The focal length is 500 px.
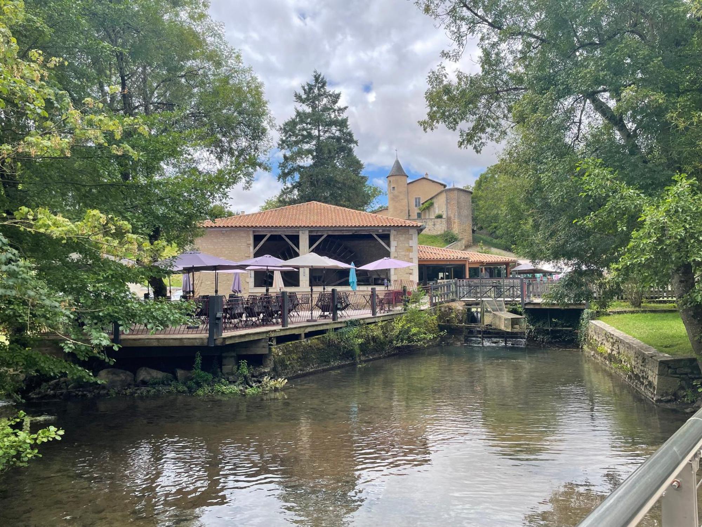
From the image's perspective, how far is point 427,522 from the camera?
5551 mm

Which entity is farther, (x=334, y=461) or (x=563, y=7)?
(x=563, y=7)

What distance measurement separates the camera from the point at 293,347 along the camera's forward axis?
553 inches

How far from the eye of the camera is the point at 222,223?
23.8 meters

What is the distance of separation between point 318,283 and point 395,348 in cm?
924

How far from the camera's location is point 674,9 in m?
9.03

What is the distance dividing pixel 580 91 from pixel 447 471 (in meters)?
7.90

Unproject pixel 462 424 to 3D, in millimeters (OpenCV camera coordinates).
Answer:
(2096, 3027, 9445)

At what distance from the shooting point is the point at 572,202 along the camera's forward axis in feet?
35.9

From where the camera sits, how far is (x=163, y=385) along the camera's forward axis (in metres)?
12.0

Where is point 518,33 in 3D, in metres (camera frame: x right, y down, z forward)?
(4.10, -5.60, 12.25)

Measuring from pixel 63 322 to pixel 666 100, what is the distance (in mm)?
10248

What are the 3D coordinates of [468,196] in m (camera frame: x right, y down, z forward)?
(11.53, -6.60, 49.31)

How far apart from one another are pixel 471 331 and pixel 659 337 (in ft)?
32.7

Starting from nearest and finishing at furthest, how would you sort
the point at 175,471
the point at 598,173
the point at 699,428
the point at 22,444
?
the point at 699,428, the point at 22,444, the point at 175,471, the point at 598,173

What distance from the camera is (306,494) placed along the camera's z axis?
639 centimetres

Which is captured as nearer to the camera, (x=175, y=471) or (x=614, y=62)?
(x=175, y=471)

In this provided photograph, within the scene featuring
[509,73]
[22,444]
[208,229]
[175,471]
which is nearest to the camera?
[22,444]

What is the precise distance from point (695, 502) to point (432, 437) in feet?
25.7

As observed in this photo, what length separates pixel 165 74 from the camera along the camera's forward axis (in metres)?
15.9

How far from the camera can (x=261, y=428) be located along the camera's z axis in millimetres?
9227

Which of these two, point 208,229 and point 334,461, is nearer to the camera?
point 334,461

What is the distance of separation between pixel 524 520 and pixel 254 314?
9075 mm
